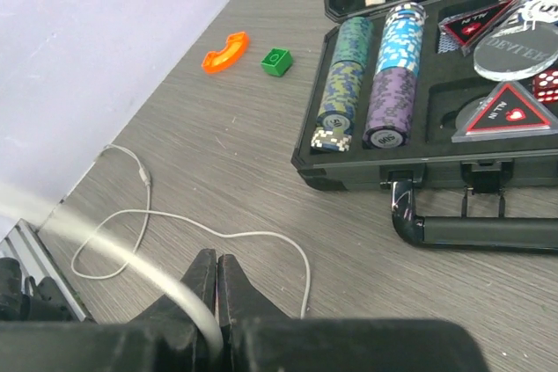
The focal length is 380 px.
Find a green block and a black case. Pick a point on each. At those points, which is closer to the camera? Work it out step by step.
Green block: at (278, 61), depth ~ 53.5 cm
Black case: at (550, 160), depth ~ 26.7 cm
Comparison: 26.7 < 53.5
Answer: black case
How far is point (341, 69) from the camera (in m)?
0.390
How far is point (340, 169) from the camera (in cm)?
35.4
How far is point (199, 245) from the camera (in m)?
0.466
